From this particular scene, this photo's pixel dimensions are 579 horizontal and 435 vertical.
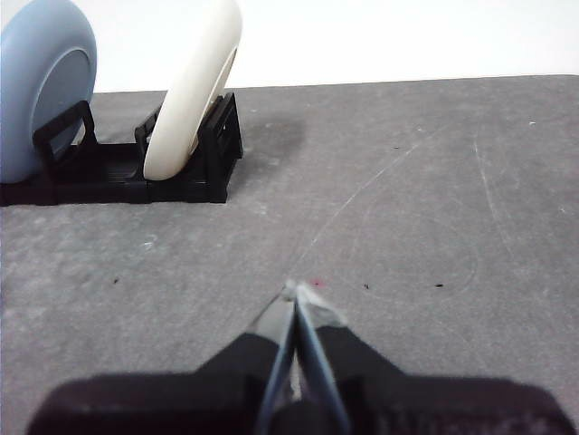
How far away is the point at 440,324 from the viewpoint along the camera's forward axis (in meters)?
0.27

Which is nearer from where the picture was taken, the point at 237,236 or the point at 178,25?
the point at 237,236

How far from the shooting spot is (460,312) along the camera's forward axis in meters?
0.28

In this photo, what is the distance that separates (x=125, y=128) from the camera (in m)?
0.60

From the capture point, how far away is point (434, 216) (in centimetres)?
37.1

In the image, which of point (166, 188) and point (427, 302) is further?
point (166, 188)

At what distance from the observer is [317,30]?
2.282ft

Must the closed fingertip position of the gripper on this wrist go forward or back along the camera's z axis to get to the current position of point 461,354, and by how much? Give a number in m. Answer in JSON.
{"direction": "forward", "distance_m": 0.115}

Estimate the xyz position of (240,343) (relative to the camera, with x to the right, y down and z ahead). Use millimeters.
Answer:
(-12, 28, 90)

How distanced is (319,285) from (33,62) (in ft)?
1.00

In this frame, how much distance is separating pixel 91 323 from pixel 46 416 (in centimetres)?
26.4

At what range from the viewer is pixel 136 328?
280 millimetres

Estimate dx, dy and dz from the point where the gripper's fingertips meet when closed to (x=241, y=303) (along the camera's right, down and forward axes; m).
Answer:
(-0.040, 0.037, 0.161)

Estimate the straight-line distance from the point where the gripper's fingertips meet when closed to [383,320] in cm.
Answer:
15.8

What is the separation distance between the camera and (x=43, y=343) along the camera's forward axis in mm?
272

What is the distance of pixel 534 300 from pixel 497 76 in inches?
21.85

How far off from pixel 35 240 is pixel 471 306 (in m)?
0.37

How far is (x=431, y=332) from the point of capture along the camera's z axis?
264 mm

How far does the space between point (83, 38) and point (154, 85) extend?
352 millimetres

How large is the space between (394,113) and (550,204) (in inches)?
10.71

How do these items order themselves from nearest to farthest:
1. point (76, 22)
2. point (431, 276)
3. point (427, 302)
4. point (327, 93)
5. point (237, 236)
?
point (427, 302)
point (431, 276)
point (237, 236)
point (76, 22)
point (327, 93)

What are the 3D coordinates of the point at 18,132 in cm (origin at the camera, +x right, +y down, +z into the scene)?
(-25.0, -7.5, 36.7)

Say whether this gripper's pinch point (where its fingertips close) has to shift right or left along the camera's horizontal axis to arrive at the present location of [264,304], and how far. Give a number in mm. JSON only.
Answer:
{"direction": "left", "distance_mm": 23}

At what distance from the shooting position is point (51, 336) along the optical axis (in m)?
0.28

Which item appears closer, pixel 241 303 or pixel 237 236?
pixel 241 303

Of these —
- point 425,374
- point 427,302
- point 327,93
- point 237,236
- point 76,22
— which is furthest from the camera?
point 327,93

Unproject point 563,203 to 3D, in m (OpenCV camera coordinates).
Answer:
(0.244, -0.012, 0.376)
